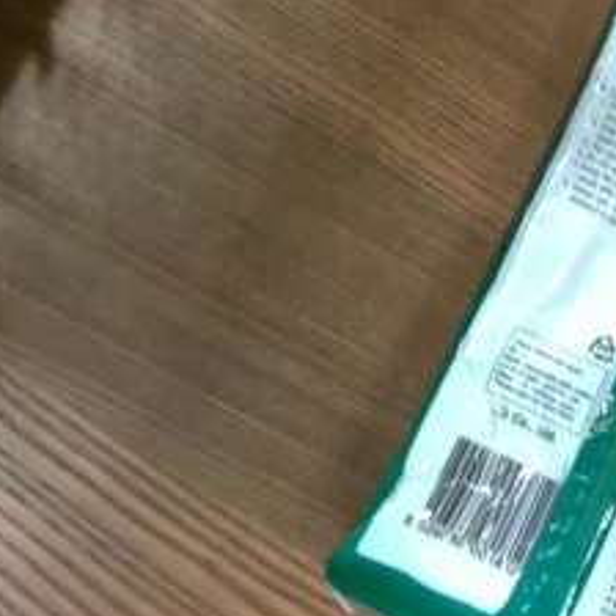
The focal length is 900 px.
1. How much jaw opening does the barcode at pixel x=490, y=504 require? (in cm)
approximately 3 cm
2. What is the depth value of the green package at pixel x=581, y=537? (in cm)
approximately 27 cm
